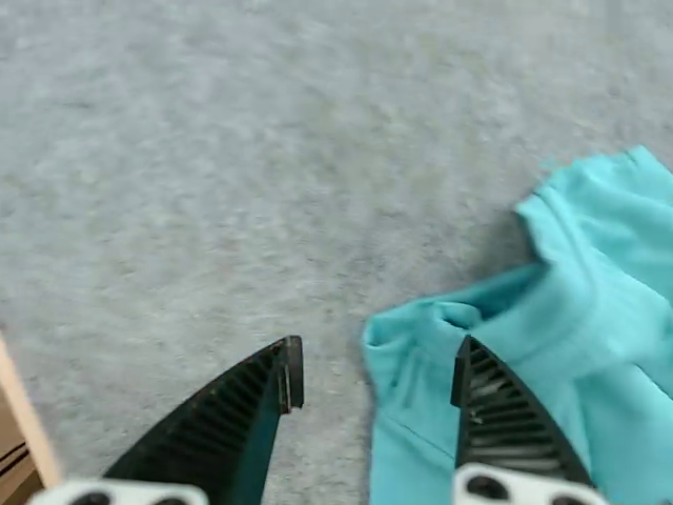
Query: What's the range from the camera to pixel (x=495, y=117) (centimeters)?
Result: 20.5
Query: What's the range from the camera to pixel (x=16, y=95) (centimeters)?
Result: 19.6
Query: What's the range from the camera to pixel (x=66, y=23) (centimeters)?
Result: 19.1
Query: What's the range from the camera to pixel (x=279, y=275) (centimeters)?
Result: 21.9
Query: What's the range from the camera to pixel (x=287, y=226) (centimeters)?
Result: 21.4
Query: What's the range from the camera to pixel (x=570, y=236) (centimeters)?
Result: 17.9
